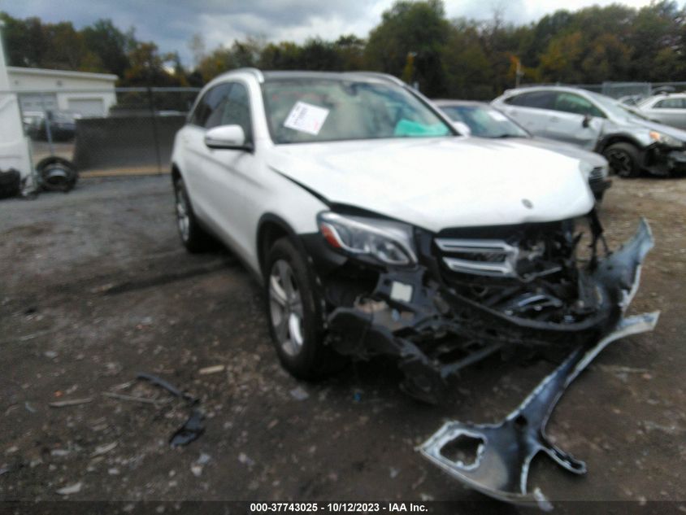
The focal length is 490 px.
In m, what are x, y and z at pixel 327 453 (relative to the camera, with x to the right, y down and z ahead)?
(-0.07, 0.96, 2.39)

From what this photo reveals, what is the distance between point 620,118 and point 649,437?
7.94 metres

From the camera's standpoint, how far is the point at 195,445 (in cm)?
248

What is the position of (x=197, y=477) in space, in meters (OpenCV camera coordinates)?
(-0.68, 1.02, 2.28)

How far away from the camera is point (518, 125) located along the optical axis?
23.5ft

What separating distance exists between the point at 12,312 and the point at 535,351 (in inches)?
160

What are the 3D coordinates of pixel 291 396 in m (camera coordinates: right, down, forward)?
(-0.30, 0.80, 2.83)

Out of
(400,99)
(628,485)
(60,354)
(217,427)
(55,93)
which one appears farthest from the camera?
(55,93)

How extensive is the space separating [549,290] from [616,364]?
2.75 feet

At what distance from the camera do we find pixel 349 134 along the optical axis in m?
3.49

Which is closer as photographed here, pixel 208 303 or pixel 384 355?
pixel 384 355

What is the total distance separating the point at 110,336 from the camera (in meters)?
3.65

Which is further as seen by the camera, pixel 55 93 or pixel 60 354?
pixel 55 93

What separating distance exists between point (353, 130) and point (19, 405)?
2.73m

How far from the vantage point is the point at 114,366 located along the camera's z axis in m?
3.24

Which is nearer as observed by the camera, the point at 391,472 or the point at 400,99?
the point at 391,472

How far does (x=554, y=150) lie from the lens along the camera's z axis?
19.2ft

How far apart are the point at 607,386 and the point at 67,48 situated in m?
84.1

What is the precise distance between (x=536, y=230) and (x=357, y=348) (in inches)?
45.5

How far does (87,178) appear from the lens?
37.1ft

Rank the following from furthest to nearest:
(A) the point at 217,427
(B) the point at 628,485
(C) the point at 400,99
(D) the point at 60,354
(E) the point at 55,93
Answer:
(E) the point at 55,93 → (C) the point at 400,99 → (D) the point at 60,354 → (A) the point at 217,427 → (B) the point at 628,485

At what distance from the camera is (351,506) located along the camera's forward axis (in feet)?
6.91

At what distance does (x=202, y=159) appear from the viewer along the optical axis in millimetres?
4429
